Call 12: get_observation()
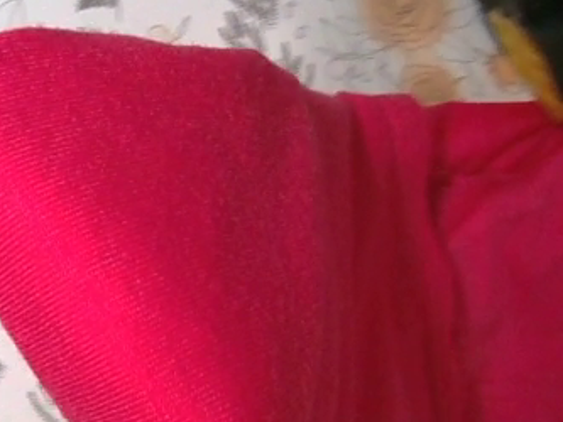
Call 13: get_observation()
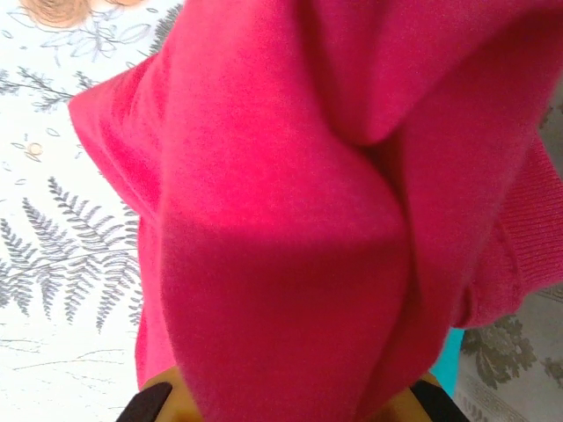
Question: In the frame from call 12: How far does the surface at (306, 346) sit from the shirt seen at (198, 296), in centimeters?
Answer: Approximately 1.9 cm.

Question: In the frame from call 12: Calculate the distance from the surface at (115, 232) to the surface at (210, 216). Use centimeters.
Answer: Approximately 1.3 cm.

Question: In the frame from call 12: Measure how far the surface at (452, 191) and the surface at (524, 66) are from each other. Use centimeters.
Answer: Approximately 5.5 cm.

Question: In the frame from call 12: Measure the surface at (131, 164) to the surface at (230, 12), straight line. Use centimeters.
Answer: Approximately 21.0 cm.

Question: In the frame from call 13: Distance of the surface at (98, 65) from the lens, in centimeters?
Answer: Approximately 20.9 cm.

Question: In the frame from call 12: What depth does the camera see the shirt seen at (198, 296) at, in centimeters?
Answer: Approximately 7.3 cm.

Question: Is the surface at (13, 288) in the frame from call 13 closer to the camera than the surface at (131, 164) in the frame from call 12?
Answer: No.

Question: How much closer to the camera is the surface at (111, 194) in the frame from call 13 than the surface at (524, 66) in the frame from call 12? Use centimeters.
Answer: 5.4 cm.

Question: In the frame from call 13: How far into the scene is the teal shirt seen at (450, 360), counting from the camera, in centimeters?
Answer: Approximately 23.9 cm.

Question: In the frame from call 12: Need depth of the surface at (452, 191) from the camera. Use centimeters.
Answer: Approximately 27.1 cm.

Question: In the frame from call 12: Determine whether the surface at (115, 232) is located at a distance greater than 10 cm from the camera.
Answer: No.

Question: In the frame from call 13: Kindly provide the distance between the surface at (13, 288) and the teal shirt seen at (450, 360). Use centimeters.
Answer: Approximately 29.0 cm.

